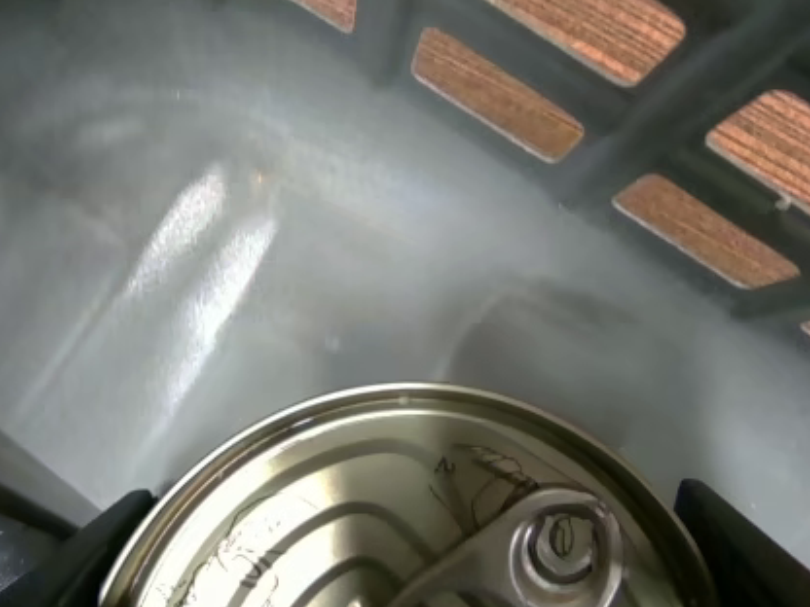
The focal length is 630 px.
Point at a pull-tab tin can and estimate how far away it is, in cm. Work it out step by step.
Pixel: (411, 516)
Opposite edges: (150, 516), (672, 516)
Span in the image = 672 − 150 = 522 px
Actual span ≈ 6.5 cm
Distance = focal length × actual span / span in the image = 630 × 6.5 / 522 = 7.8 cm
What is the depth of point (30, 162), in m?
0.102
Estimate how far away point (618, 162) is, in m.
0.083
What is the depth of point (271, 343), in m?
0.107
